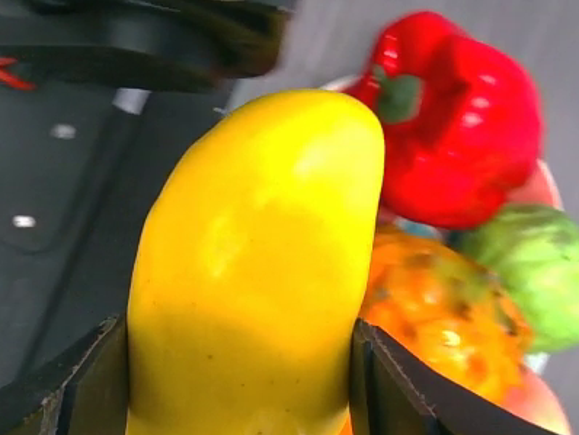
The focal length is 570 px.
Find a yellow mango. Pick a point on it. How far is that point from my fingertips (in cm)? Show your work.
Where the fingertips would meet: at (247, 335), depth ~ 14.9 cm
Yellow mango: at (250, 271), depth ~ 12.1 cm
Forward = object depth - fingertip depth = 12.1 - 14.9 = -2.8 cm
Right of the fingertips ~ 0.1 cm
Down from the fingertips ~ -1.7 cm
Distance = sqrt(forward**2 + right**2 + down**2) = sqrt((-2.8)**2 + 0.1**2 + (-1.7)**2) = 3.3 cm
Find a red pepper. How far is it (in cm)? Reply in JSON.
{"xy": [454, 104], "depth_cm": 20.2}
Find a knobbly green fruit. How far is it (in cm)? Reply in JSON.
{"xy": [562, 285], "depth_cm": 24.4}
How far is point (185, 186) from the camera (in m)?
0.129
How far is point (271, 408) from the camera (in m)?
0.128
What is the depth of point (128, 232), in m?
0.260
